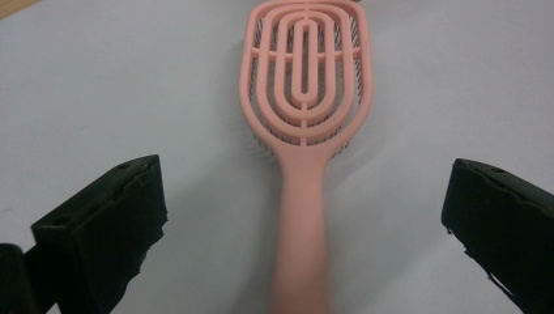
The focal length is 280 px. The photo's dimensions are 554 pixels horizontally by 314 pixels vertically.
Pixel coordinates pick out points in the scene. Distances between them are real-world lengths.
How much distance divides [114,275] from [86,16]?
262 mm

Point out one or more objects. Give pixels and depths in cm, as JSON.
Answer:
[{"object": "pink hairbrush", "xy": [303, 140], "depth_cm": 15.0}]

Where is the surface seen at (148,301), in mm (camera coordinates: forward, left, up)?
(149, 68, -76)

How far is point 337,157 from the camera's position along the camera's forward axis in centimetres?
17.2

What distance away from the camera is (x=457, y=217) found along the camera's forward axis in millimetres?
84

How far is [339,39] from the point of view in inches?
6.66

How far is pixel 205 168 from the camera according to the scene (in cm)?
17.7

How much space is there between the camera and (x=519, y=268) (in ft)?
0.217

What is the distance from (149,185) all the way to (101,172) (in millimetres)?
129

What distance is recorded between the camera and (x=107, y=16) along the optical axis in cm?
23.9

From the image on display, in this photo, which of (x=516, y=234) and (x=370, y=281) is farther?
(x=370, y=281)

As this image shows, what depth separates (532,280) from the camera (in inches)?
2.50

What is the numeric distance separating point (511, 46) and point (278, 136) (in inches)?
7.06

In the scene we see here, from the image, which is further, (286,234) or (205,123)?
(205,123)

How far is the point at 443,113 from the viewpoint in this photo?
17.9 centimetres

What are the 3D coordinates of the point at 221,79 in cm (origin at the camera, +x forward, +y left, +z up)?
(20.3, 4.0, 5.6)

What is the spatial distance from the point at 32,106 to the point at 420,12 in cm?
29.8

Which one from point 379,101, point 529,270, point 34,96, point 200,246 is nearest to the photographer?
point 529,270
